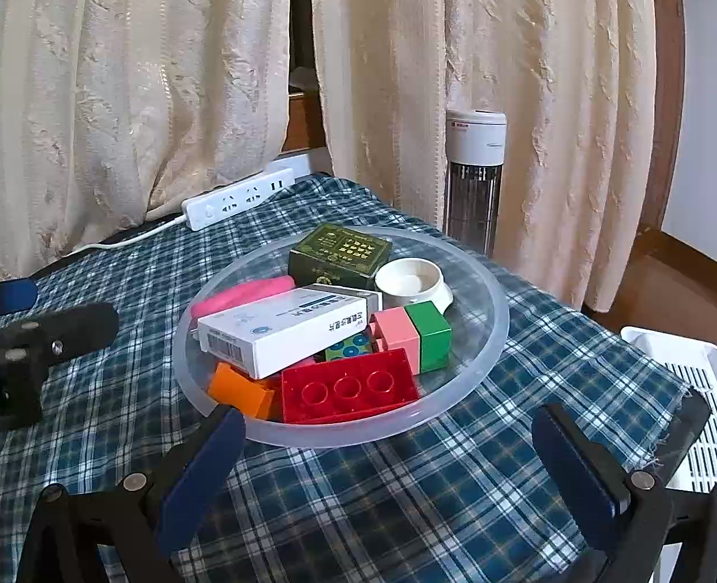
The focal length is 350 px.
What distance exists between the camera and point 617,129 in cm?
85.6

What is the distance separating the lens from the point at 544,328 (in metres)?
0.229

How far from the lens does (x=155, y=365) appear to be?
0.241m

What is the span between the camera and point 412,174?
0.582 meters

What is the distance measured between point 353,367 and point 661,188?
7.966ft

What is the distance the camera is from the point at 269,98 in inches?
17.39

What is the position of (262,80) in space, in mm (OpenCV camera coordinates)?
(-140, -295, 418)

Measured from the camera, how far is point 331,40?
19.54 inches

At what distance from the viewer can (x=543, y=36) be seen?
54.6 cm

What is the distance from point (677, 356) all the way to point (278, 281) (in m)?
0.508

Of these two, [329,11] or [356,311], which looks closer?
[356,311]

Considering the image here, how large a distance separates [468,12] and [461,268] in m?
0.596

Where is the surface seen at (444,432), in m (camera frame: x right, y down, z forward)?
(0.046, 0.076, 0.175)

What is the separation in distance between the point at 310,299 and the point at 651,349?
450 mm

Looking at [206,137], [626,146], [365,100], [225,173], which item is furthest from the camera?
[626,146]

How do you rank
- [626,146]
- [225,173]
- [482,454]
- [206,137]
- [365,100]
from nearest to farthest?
1. [482,454]
2. [225,173]
3. [206,137]
4. [365,100]
5. [626,146]

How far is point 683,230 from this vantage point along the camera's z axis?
151.3 centimetres

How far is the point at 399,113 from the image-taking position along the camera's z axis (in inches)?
20.96

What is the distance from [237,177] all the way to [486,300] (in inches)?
16.21

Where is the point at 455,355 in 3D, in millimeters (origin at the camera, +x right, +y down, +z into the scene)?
(63, 42, 222)

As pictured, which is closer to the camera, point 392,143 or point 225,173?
point 225,173

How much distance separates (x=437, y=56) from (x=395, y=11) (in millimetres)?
108

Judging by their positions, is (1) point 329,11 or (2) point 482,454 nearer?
(2) point 482,454
